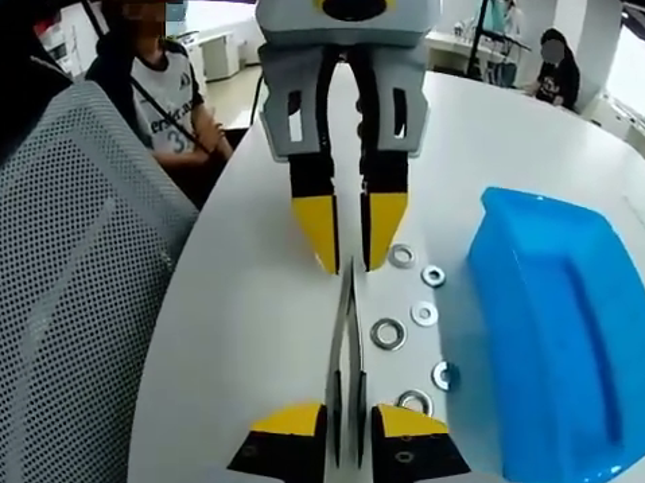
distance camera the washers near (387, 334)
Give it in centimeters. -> 14.5
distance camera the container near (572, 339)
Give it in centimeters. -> 12.6
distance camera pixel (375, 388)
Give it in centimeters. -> 12.5
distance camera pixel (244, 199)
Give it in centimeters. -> 23.0
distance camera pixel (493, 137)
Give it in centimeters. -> 32.0
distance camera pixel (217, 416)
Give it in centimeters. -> 11.6
